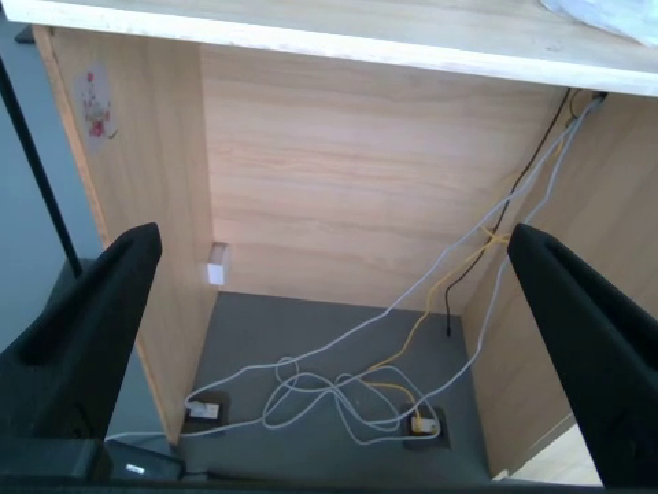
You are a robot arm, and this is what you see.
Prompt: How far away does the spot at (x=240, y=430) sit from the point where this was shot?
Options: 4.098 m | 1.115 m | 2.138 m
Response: 1.115 m

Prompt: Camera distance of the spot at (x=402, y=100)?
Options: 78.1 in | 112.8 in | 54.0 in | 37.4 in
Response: 37.4 in

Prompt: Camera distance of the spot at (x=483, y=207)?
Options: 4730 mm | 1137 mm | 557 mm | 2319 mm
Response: 1137 mm

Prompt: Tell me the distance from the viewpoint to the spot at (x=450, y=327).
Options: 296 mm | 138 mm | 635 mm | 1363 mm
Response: 1363 mm

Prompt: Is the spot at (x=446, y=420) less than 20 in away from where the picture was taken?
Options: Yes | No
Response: No

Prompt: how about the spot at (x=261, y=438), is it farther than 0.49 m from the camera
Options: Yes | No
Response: Yes

